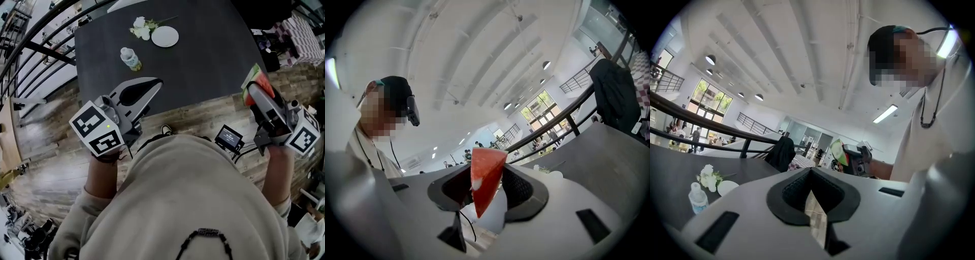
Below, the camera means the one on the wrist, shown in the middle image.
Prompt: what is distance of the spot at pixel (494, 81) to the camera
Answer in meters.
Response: 3.621 m

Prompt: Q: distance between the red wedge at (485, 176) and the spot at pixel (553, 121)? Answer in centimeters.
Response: 89.6 cm

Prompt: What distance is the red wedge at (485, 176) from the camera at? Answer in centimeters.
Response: 7.2 cm

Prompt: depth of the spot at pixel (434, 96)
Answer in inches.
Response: 86.5 in

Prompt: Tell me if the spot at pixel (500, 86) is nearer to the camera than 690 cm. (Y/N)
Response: Y

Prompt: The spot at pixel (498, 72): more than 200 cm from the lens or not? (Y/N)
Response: Y

